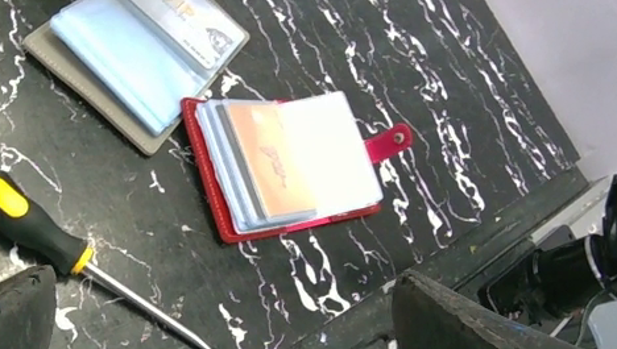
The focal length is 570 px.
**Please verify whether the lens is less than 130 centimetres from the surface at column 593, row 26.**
Yes

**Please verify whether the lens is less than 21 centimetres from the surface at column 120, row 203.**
No

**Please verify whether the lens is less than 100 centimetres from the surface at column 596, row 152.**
Yes

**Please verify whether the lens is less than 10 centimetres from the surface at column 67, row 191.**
No

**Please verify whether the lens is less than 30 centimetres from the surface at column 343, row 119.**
No

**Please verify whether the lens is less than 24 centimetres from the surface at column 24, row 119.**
No

